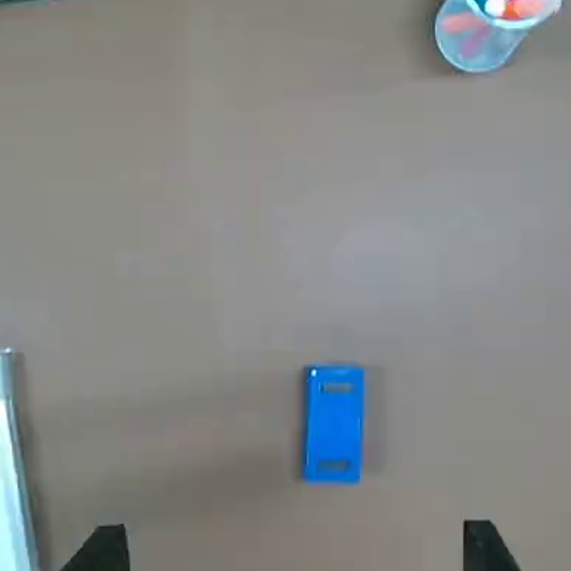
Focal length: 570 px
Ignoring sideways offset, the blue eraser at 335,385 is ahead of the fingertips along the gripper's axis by 14.7 inches.
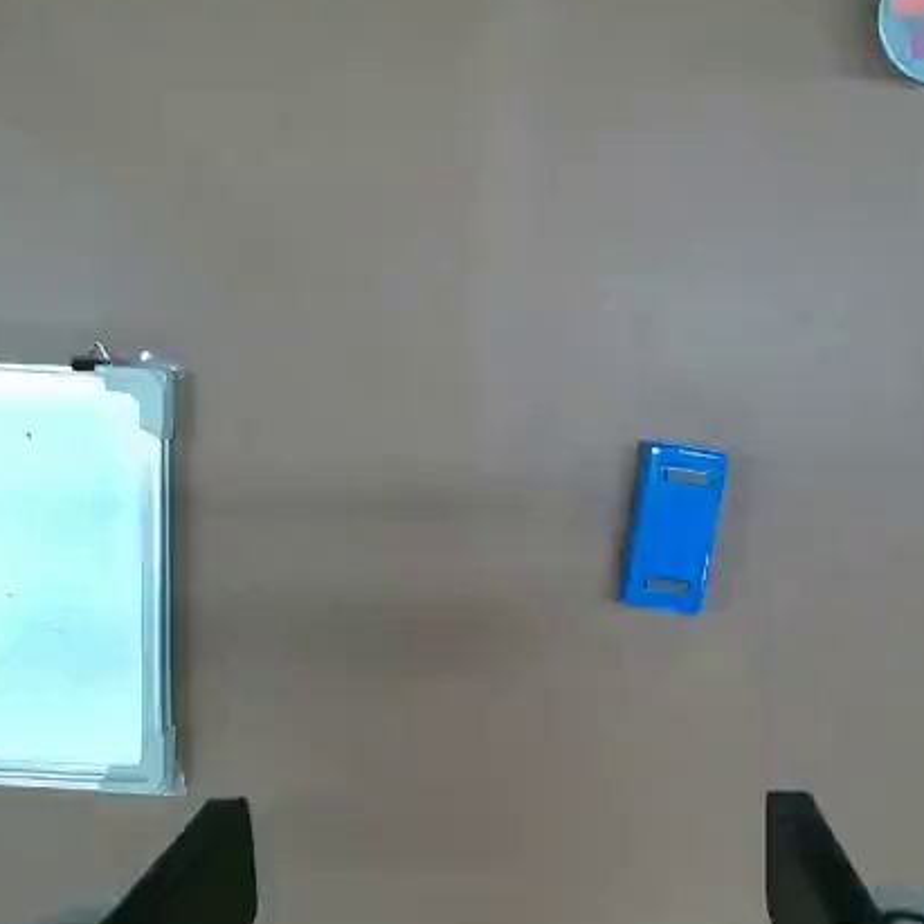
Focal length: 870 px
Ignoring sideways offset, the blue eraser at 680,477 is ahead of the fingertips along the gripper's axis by 16.0 inches.
